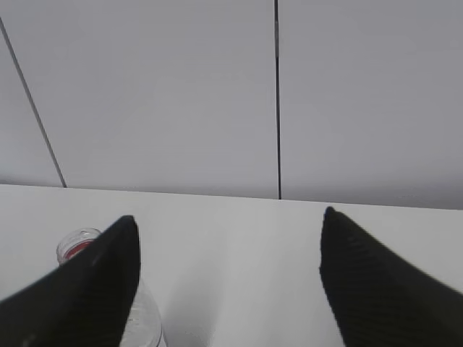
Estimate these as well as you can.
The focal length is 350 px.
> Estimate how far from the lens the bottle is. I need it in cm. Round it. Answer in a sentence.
It's roughly 26 cm from the lens.
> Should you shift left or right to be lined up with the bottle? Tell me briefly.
Left!
